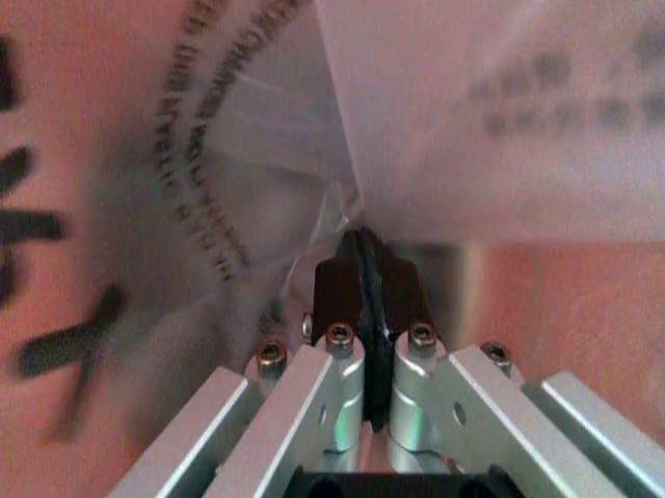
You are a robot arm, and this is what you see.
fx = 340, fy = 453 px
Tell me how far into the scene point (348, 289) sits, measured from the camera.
Looks like 11.1 cm.
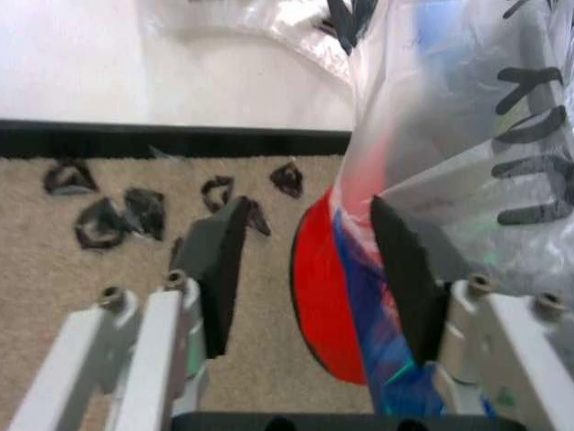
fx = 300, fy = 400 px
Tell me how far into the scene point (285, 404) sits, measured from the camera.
Looks like 39.6 cm.
